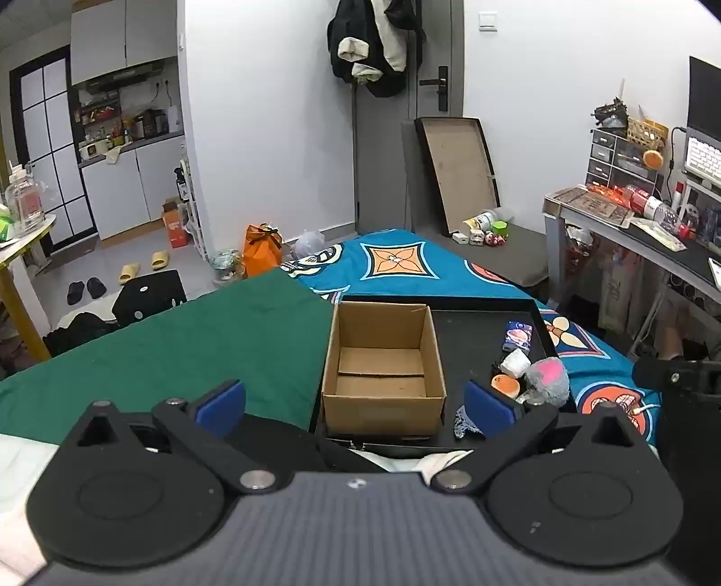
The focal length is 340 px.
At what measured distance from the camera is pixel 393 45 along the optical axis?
1.099 m

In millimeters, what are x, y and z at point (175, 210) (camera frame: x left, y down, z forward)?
(1183, -595, 1914)

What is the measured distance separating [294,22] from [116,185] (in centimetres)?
179.5

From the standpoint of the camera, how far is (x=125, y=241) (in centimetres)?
220.3

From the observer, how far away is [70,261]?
2.024m

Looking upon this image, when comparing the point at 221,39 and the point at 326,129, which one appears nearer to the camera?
the point at 221,39

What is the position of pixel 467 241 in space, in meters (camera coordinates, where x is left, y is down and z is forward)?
(-0.353, -0.189, 1.009)

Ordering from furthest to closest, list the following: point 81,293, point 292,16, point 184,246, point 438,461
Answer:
point 184,246 → point 81,293 → point 292,16 → point 438,461

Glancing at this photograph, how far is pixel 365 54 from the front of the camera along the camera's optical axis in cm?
112.5

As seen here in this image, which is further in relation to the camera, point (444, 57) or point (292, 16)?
point (292, 16)

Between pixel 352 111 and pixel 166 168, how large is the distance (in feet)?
5.016

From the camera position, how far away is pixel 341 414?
40.0 cm

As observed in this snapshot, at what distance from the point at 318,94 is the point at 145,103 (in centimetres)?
179.3

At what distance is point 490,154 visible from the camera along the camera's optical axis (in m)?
1.139

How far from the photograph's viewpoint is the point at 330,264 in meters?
0.854

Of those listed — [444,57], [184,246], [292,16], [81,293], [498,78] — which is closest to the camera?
[498,78]

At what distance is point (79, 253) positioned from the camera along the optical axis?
2124mm

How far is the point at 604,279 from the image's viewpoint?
0.795m

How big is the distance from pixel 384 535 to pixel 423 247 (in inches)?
35.44

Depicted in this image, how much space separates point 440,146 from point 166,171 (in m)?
2.154

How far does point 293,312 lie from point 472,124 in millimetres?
989

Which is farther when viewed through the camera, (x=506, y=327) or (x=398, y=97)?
(x=398, y=97)

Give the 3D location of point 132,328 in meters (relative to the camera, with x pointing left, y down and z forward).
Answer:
(0.521, 0.064, 0.657)
